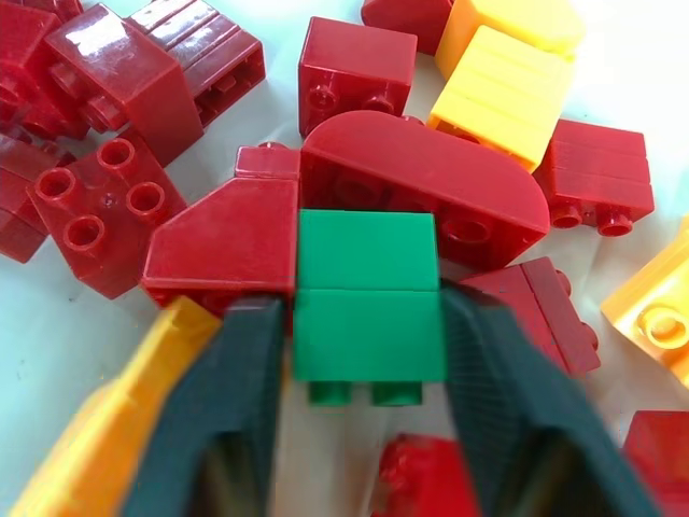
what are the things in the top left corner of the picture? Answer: red toy building bricks
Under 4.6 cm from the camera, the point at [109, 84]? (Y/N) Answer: N
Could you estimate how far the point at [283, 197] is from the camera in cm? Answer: 9.4 cm
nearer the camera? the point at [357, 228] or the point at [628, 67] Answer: The point at [357, 228]
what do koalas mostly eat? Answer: koalas mostly eat eucalyptus leaves.
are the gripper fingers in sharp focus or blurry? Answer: blurry
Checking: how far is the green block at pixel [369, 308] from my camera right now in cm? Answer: 8.8 cm
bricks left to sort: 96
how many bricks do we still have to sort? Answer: there are 96 bricks left to sort.
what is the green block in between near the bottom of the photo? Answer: the green block is between two dark gripper fingers.
